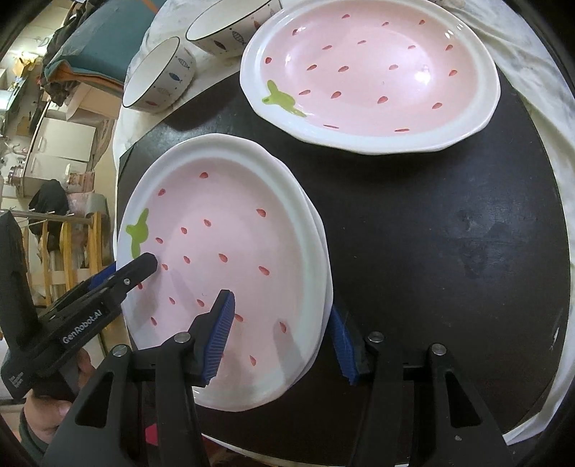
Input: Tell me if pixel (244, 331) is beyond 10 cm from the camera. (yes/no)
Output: Yes.
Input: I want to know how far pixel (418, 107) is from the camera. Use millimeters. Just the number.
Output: 103
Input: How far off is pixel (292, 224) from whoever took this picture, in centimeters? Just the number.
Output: 10.8
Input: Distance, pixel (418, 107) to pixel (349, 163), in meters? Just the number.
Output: 0.065
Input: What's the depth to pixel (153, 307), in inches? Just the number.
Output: 6.7
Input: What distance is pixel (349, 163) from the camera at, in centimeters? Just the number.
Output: 12.8
